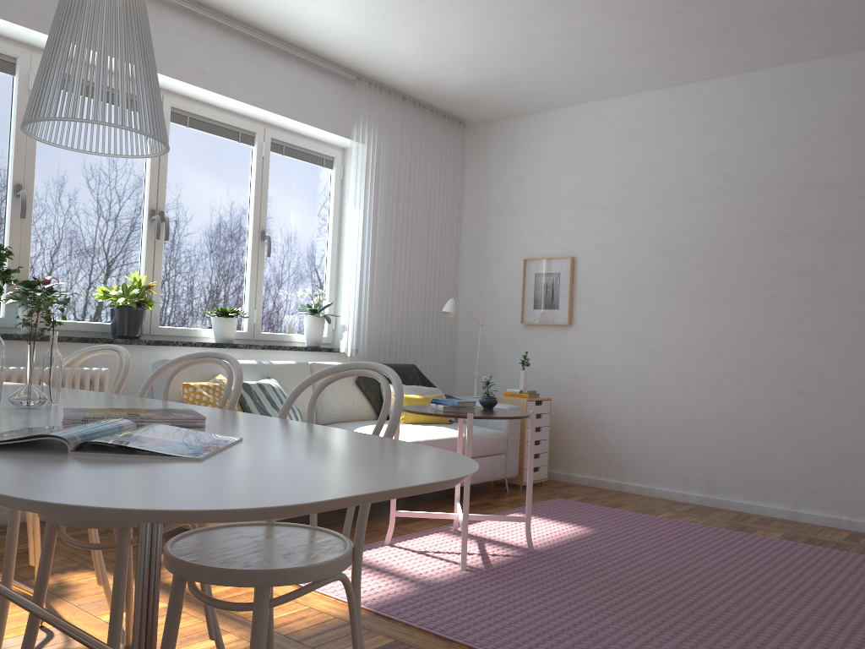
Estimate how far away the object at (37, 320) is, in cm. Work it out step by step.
Endpoints: (36, 277), (40, 405)
Actual span ~ 33.2 cm
Span in the image = sqrt((40 - 36)**2 + (405 - 277)**2) = 128 px
Focal length ~ 750 px
Depth = focal length * actual span / span in the image = 750 * 33.2 / 128 = 194.5 cm
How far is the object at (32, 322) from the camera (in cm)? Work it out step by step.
Endpoints: (26, 280), (28, 408)
Actual span ~ 30.2 cm
Span in the image = sqrt((28 - 26)**2 + (408 - 280)**2) = 128 px
Depth = focal length * actual span / span in the image = 750 * 30.2 / 128 = 177.0 cm
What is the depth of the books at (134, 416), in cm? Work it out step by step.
Endpoints: (63, 417), (205, 418)
Actual span ~ 30.4 cm
Span in the image = sqrt((205 - 63)**2 + (418 - 417)**2) = 142 px
Depth = focal length * actual span / span in the image = 750 * 30.4 / 142 = 160.6 cm
